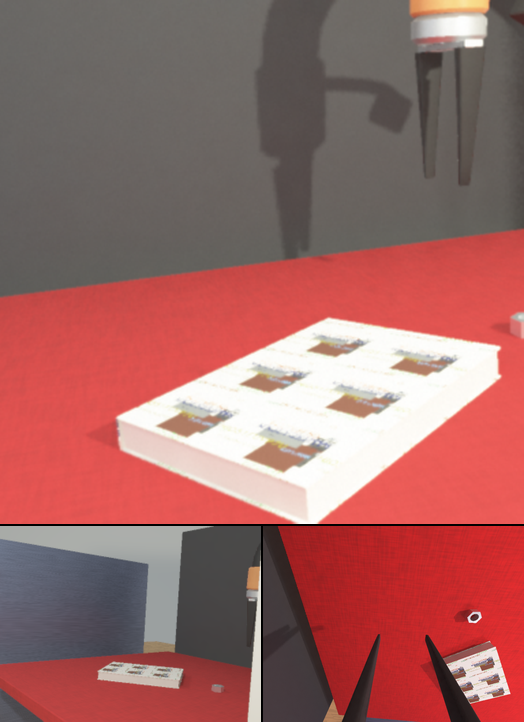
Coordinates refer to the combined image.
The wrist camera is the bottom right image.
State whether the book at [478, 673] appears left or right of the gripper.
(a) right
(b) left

a

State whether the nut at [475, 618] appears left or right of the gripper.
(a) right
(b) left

a

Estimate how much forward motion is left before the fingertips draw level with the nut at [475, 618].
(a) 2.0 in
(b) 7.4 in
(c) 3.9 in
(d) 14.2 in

c

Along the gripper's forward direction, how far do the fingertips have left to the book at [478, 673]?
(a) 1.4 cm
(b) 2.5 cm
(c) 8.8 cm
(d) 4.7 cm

c

